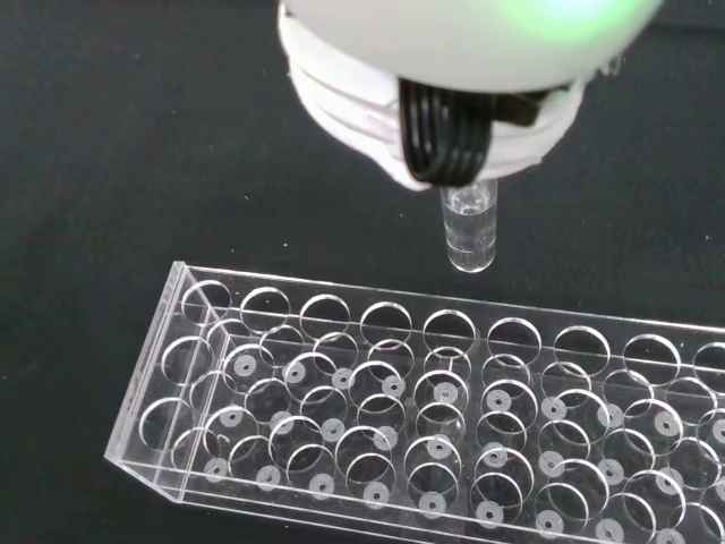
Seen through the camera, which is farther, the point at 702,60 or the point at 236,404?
the point at 702,60

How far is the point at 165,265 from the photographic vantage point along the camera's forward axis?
363mm

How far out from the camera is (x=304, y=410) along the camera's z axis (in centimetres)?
31.9

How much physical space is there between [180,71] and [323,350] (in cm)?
21.2

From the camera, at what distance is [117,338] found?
1.129 feet

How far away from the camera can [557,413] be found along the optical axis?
1.021 ft

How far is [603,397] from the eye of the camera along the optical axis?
31.3 cm

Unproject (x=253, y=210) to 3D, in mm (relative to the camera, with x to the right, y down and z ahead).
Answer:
(-61, -34, 377)

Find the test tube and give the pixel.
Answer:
[470,232]

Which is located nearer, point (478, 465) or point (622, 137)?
point (478, 465)

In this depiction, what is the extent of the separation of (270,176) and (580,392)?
0.656 feet

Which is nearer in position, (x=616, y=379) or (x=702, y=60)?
(x=616, y=379)

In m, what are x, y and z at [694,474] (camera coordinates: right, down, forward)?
(0.139, 0.085, 0.296)

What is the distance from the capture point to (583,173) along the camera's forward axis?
1.222ft

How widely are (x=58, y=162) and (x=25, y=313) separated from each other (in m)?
0.10

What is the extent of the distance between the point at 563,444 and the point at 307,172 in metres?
0.20

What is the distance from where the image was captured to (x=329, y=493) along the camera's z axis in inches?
11.76

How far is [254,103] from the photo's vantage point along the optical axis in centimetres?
41.5
